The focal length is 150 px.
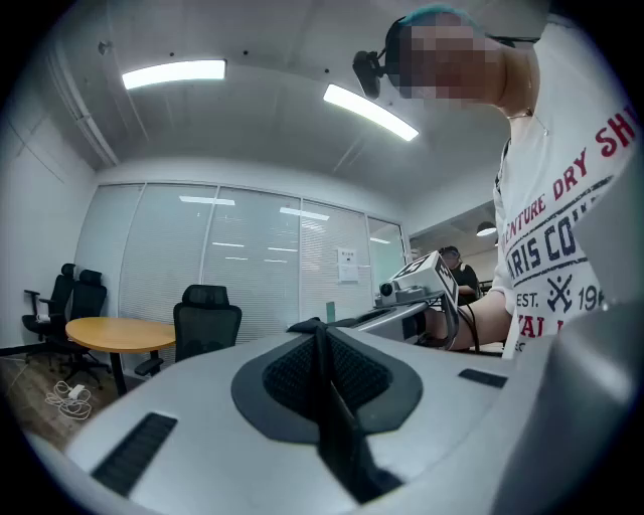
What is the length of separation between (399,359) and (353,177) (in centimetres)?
276.3

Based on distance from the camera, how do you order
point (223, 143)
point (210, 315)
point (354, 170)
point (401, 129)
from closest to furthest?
point (210, 315)
point (401, 129)
point (223, 143)
point (354, 170)

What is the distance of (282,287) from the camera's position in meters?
1.589

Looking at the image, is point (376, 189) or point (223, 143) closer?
point (223, 143)

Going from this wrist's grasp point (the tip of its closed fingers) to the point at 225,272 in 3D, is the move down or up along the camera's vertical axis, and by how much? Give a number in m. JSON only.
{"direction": "down", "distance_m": 0.098}

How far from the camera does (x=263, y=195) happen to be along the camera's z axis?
5.670 ft

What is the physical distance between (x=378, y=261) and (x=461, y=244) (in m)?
2.312

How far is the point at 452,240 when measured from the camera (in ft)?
9.102

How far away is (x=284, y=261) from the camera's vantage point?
1.661m

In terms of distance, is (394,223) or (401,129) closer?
(401,129)

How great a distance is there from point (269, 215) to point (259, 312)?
109.3 centimetres

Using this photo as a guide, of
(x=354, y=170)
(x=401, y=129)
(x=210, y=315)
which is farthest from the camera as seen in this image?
(x=354, y=170)

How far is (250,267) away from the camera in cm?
150.9

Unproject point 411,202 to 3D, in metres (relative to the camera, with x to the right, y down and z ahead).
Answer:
(1.724, -1.072, 2.629)

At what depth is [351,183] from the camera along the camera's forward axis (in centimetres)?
233.1

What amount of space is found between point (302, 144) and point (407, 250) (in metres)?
2.519

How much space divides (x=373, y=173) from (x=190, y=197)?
114.20 inches

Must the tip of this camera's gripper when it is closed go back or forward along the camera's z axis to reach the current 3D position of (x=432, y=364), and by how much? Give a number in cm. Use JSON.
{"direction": "back", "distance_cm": 6.1}

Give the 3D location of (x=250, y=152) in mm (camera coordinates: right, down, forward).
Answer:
(-1020, -1479, 1763)

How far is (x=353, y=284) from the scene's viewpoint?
1.930m

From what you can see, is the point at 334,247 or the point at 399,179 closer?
the point at 334,247

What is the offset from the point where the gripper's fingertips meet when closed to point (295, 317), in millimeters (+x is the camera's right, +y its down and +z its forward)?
(-305, 598, 1455)

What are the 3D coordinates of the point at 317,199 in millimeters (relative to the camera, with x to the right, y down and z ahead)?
(-72, -785, 1980)

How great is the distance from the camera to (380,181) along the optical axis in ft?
8.764

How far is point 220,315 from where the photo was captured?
3.040 ft

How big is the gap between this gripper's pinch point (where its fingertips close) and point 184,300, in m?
1.206

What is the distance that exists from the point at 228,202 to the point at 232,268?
0.778 meters
